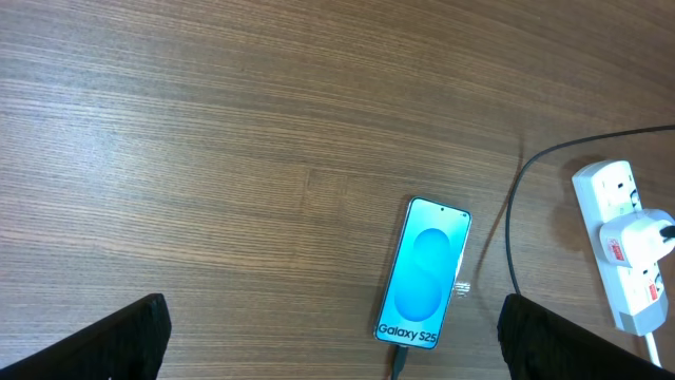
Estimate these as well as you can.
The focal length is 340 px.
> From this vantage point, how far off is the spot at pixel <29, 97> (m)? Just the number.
0.265
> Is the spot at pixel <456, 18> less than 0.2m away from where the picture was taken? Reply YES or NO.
NO.
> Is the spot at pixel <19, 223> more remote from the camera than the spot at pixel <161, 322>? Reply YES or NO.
YES.
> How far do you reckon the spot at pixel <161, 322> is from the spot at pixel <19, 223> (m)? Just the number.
0.269
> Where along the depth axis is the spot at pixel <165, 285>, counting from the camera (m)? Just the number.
0.293
